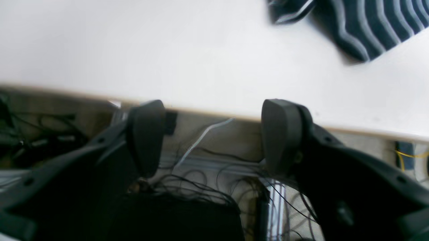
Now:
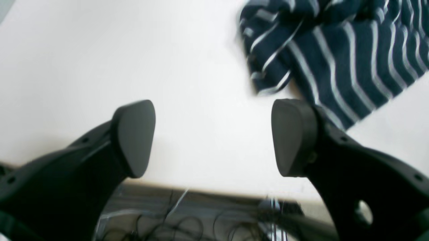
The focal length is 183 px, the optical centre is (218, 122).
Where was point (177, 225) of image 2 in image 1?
[183, 177]
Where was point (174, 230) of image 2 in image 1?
[180, 180]
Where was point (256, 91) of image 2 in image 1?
[274, 18]
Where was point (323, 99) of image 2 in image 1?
[349, 28]
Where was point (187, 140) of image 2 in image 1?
[199, 68]
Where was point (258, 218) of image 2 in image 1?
[259, 173]
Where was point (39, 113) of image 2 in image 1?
[47, 39]
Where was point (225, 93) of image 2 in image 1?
[241, 21]
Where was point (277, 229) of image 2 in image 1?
[276, 184]
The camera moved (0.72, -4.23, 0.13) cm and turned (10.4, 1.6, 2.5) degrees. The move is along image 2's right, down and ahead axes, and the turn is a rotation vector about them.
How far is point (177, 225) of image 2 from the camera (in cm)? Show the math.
In image 1: (183, 177)
Lens distortion: small
Without the rotation = (183, 177) rotated by (-10.4, -1.6, -2.5) degrees = (178, 218)
Disparity in y = 218 - 225 = -7 px, too small to triangulate
Estimated depth ≈ 89.1 cm
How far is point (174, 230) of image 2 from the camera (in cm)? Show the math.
In image 1: (180, 180)
Lens distortion: small
Without the rotation = (180, 180) rotated by (-10.4, -1.6, -2.5) degrees = (175, 222)
Disparity in y = 222 - 230 = -8 px, too small to triangulate
Estimated depth ≈ 88.4 cm
